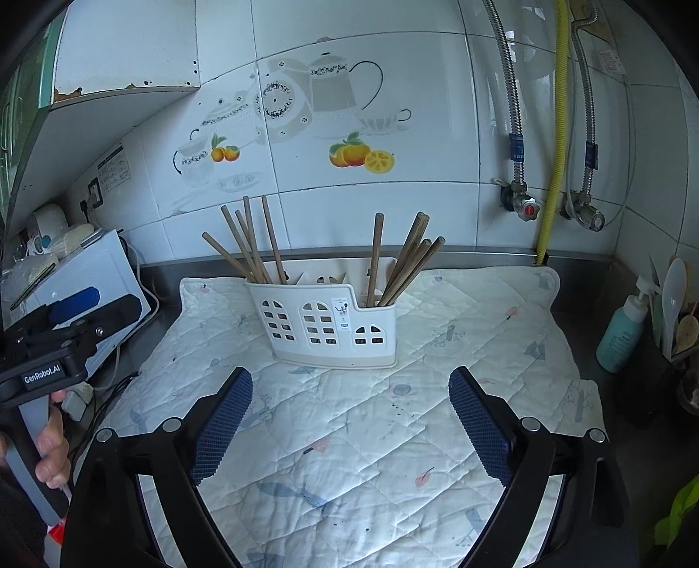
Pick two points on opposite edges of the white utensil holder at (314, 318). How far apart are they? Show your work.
Real size ≈ 15.5 cm
Edges: (319, 259), (322, 367)
Size in the image = √((322 − 319)² + (367 − 259)²) = 108 px
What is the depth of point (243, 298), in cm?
52.3
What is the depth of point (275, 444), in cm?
28.3
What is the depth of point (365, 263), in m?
0.351
